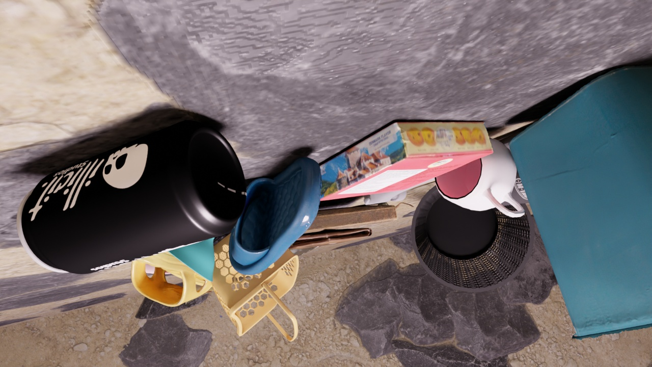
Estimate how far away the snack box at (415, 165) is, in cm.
51.9
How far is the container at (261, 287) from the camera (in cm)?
72.1
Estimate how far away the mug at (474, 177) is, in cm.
55.8
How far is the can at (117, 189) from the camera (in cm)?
33.3
